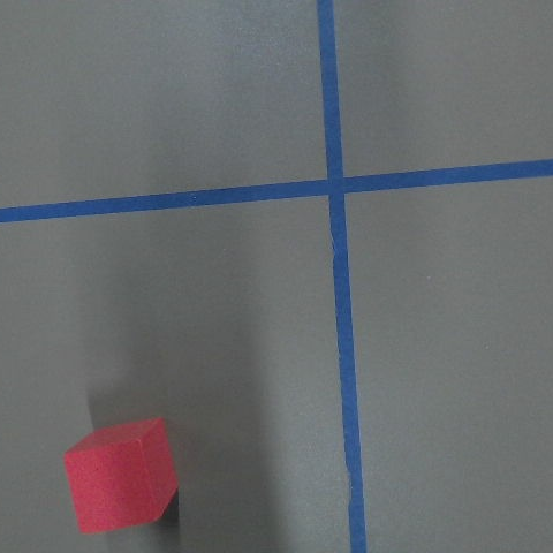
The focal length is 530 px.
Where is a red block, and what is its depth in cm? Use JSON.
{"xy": [122, 477], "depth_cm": 31.4}
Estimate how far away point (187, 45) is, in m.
0.355
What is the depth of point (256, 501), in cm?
36.0
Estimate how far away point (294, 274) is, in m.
0.351
